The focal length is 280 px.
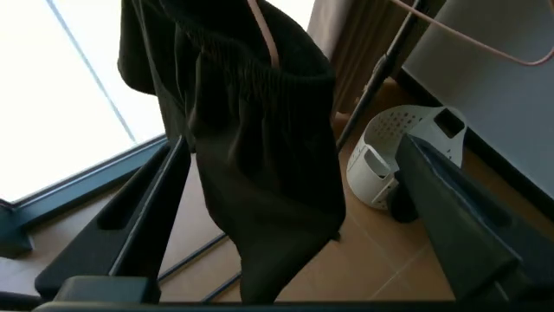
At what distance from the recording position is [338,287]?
3.693 ft

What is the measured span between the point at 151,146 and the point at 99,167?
0.222 m

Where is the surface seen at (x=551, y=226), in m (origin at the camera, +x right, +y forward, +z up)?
(1.335, 1.347, -0.335)

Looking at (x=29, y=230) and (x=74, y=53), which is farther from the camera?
(x=29, y=230)

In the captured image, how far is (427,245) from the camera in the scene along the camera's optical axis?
126.0 cm

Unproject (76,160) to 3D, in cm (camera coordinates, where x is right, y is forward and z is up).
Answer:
(-82.4, 117.6, -1.7)

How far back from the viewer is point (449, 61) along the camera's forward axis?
1443 mm

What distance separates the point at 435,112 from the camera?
119.7 centimetres

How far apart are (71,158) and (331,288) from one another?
46.27 inches

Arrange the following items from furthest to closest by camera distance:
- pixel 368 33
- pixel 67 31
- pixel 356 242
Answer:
pixel 356 242, pixel 368 33, pixel 67 31

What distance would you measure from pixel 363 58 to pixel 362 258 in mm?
826

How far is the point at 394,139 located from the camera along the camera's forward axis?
4.504 ft

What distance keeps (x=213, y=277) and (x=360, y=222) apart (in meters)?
0.673

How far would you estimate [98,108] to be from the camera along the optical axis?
1.063 metres

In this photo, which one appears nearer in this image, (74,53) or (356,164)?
(74,53)

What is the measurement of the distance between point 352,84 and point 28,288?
4.766 feet

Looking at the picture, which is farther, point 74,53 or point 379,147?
point 379,147

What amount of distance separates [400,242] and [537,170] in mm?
786

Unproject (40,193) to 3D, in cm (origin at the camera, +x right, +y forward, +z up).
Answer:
(-91.6, 110.4, -14.5)

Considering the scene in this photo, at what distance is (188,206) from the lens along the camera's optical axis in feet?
3.912

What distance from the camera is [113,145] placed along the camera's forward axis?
1.218 meters

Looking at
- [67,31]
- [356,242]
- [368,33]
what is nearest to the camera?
[67,31]

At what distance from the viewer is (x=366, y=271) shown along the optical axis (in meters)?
1.172
